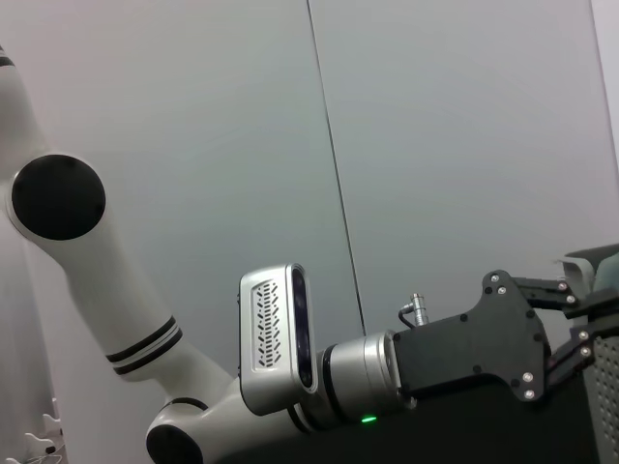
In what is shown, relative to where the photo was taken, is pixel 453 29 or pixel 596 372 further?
pixel 453 29

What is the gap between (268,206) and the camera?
75.0 centimetres

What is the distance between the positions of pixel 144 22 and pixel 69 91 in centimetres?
12.6

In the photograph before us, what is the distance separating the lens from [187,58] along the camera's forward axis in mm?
743

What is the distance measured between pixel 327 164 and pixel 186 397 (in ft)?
1.25

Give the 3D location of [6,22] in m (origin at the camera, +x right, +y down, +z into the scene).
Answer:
(-0.373, -0.254, 0.711)

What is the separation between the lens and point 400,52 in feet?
2.59

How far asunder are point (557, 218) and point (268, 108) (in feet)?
1.39

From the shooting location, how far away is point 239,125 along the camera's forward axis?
2.458 feet

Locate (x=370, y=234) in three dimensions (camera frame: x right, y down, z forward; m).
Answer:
(0.072, 0.001, 0.770)

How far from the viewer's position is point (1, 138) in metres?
0.43

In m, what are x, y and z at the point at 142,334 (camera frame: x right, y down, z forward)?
(-0.137, 0.080, 0.465)

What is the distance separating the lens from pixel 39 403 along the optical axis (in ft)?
5.40

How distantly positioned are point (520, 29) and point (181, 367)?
0.65 m

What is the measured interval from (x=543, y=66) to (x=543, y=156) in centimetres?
12.7

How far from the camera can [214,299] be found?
73.1 cm

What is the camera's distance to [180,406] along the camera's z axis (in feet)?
1.56

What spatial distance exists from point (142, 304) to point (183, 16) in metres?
0.43

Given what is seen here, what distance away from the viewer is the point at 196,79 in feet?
2.44

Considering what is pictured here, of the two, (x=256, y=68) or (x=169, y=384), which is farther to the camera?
(x=256, y=68)
